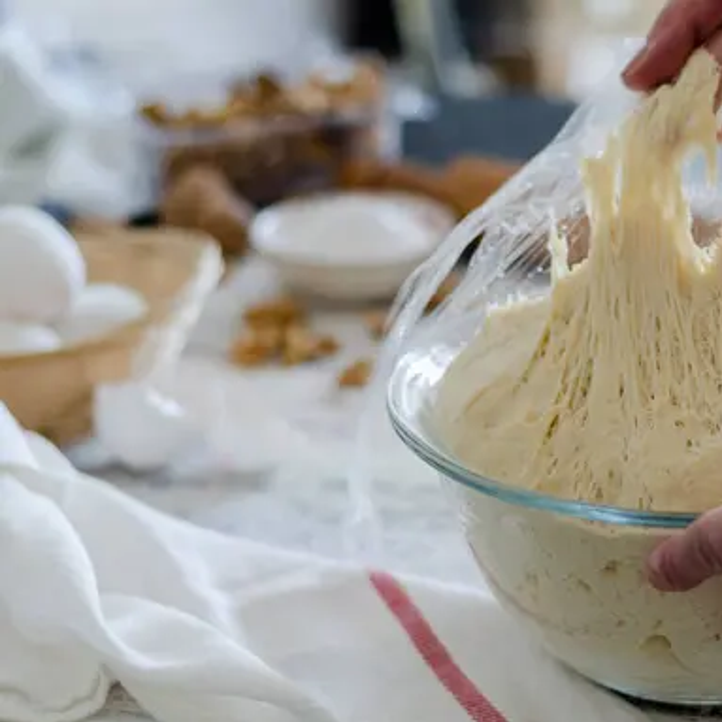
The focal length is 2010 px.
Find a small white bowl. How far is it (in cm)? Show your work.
Location: (349, 242)
Opposite edges: (255, 249), (453, 227)
Size in the image = √((453 − 255)² + (249 − 227)²) = 199 px
Actual size ≈ 12.6 cm
Distance from the camera = focal length × actual size / size in the image = 2010 × 12.6 / 199 = 127.3 cm
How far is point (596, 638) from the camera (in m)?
0.756
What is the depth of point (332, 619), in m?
0.860
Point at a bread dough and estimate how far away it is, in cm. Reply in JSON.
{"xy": [666, 398], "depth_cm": 75.8}
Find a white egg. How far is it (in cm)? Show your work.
Location: (100, 311)
Opposite edges: (57, 328), (142, 296)
Size in the image = √((142 − 57)² + (328 − 296)²) = 91 px
Actual size ≈ 4.8 cm
Distance from the camera = focal length × actual size / size in the image = 2010 × 4.8 / 91 = 106.0 cm
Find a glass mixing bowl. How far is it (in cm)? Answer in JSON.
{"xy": [607, 564], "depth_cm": 72.7}
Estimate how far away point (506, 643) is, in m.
0.831
